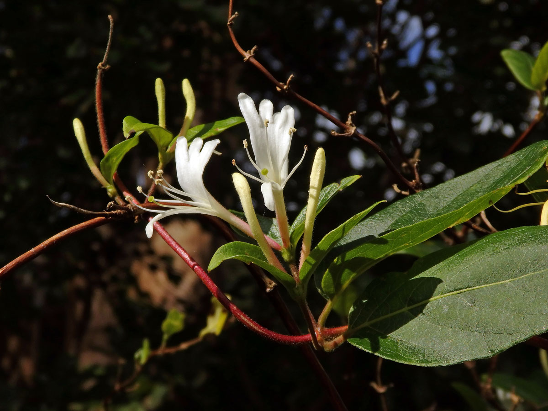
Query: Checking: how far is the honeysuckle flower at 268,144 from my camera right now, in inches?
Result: Relative to the camera, the honeysuckle flower at 268,144 sits at a depth of 8.9 in.
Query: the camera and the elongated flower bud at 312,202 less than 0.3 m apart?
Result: yes
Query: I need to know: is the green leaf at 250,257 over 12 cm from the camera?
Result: yes
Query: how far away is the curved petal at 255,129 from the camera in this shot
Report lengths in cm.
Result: The curved petal at 255,129 lies at roughly 22.2 cm from the camera.
